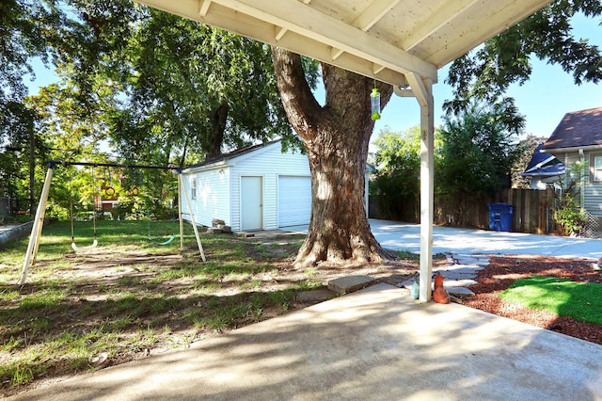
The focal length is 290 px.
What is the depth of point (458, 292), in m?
3.566
